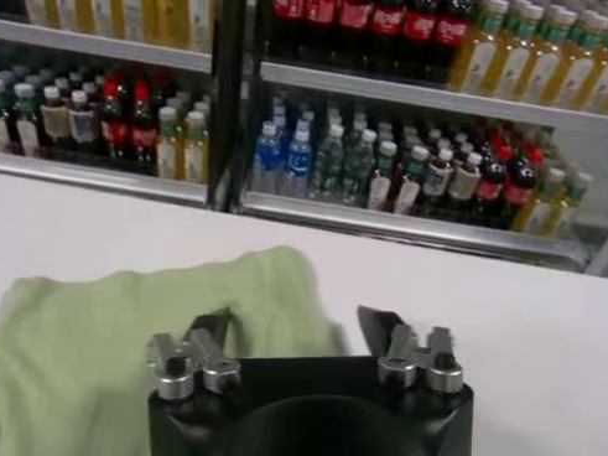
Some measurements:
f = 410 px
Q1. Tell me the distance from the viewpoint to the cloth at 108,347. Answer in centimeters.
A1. 20.5

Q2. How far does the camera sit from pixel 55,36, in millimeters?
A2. 878

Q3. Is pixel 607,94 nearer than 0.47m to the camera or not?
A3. No

